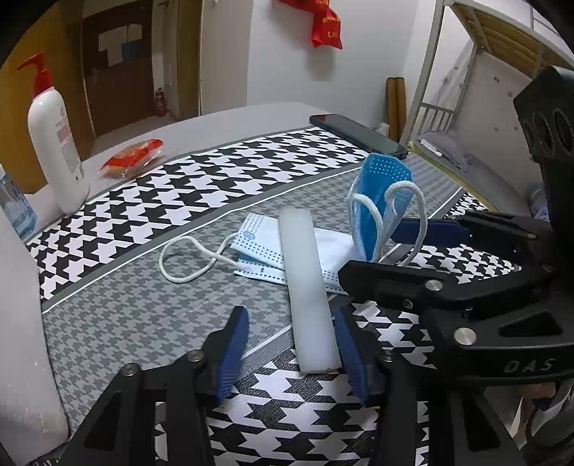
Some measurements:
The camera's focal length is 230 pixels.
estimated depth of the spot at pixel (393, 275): 8.9 centimetres
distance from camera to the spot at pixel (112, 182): 21.7 centimetres
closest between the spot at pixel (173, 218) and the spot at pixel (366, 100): the spot at pixel (173, 218)
